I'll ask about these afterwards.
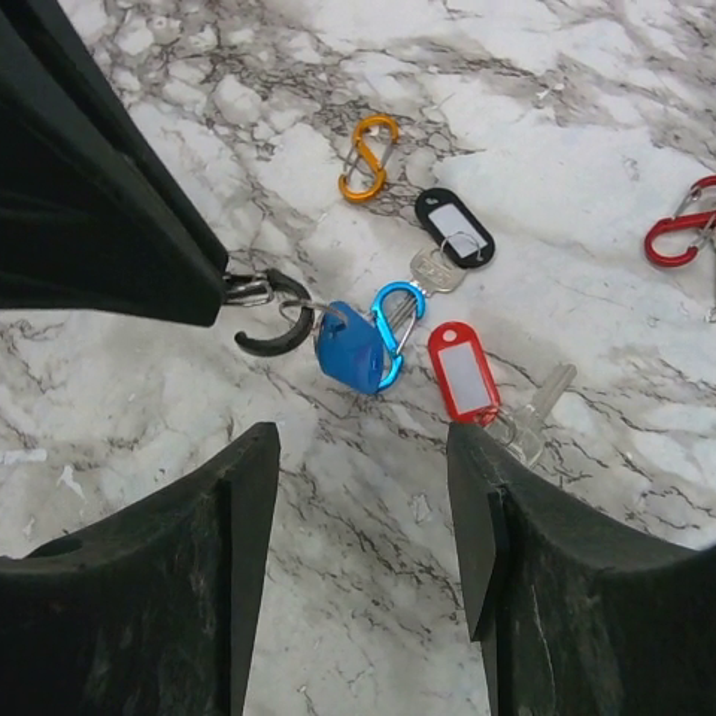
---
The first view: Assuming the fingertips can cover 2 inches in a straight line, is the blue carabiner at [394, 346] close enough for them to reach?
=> No.
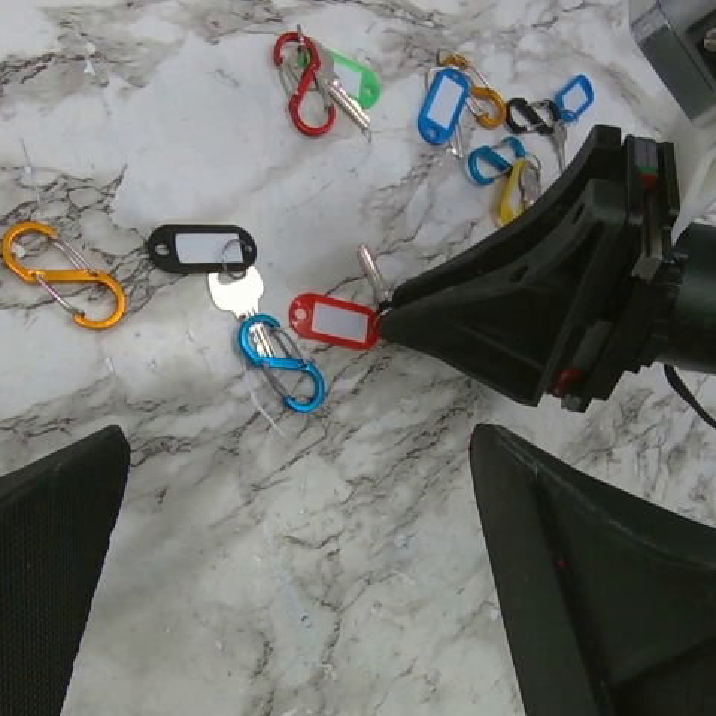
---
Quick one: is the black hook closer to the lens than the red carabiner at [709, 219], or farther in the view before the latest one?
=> Closer.
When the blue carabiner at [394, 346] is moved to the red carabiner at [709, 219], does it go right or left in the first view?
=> Right.
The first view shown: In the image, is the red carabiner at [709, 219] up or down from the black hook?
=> Up.
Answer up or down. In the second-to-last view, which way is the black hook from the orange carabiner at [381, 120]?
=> Down.
